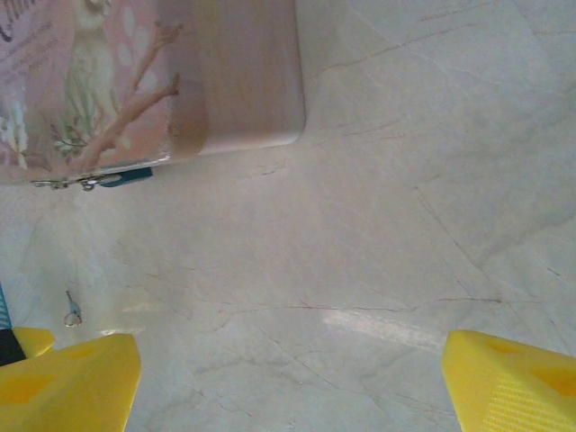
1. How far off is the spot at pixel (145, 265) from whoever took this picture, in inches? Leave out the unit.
11.4
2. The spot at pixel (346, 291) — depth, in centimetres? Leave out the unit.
18.8
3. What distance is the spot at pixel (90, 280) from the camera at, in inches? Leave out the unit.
14.0
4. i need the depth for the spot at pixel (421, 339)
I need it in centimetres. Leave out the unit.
17.1
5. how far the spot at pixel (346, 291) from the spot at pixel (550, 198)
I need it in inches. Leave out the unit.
3.9
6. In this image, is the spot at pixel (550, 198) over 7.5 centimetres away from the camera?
yes
